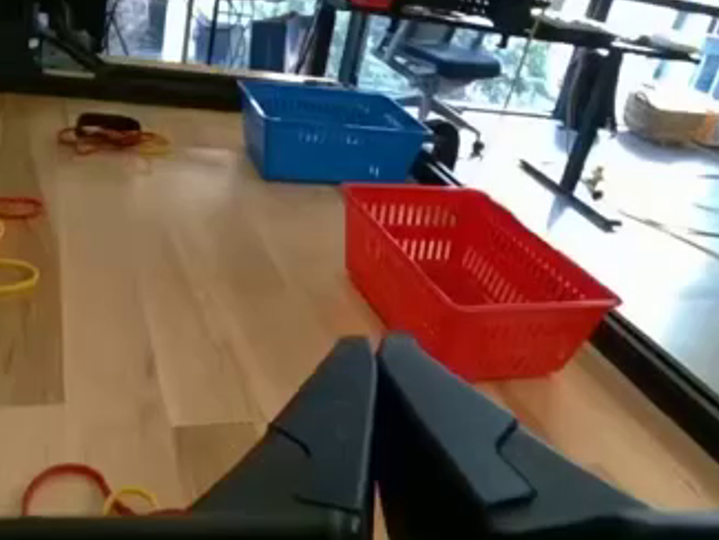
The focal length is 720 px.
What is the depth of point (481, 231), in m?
0.498
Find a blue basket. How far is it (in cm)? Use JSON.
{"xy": [326, 133], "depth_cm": 58.6}
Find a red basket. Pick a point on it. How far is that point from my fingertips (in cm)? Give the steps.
Where the fingertips would meet: at (382, 367), depth ≈ 10.9 cm
Red basket: at (478, 273), depth ≈ 49.3 cm
Forward = object depth - fingertip depth = 49.3 - 10.9 = 38.4 cm
Right of the fingertips ≈ 10.3 cm
Down from the fingertips ≈ 0.1 cm
Distance = √(forward² + right² + down²) = √(38.4² + 10.3² + 0.1²) = 39.8 cm
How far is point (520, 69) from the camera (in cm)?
379.8
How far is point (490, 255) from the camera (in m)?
0.486
